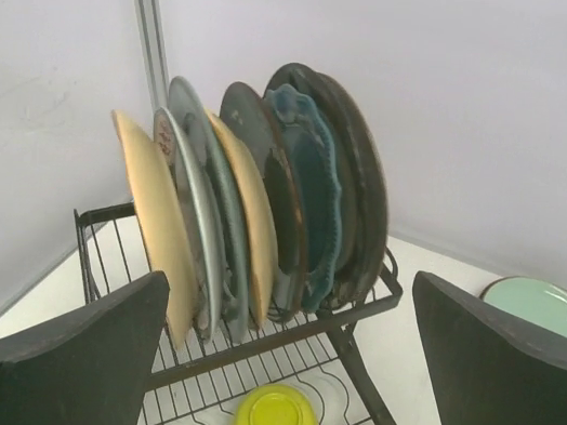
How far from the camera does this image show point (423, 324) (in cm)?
13.8

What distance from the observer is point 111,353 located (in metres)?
0.10

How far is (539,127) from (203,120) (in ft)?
1.76

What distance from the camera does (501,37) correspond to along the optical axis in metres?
0.57

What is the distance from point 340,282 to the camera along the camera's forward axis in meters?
0.33

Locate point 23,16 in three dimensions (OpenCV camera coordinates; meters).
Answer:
(-0.349, -0.262, 0.583)

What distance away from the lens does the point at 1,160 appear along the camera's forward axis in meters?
0.61

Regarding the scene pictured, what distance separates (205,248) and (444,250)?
623 millimetres

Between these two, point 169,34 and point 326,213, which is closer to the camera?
point 326,213

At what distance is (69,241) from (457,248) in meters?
0.72

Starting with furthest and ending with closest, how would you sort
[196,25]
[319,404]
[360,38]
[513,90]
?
[196,25]
[360,38]
[513,90]
[319,404]

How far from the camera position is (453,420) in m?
0.11

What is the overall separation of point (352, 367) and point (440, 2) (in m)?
0.50

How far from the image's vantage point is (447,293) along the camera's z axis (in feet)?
0.39

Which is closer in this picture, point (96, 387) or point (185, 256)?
point (96, 387)

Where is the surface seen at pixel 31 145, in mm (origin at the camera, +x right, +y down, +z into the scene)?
(-383, -102, 651)

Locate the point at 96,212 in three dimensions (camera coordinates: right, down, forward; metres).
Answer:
(-0.191, 0.000, 0.435)

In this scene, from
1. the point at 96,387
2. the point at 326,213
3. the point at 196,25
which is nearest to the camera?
the point at 96,387

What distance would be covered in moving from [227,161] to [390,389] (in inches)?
17.21

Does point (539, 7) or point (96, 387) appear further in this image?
point (539, 7)

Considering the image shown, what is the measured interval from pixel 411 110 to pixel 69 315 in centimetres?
65.6

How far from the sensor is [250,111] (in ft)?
1.06

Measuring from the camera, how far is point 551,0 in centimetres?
52.4
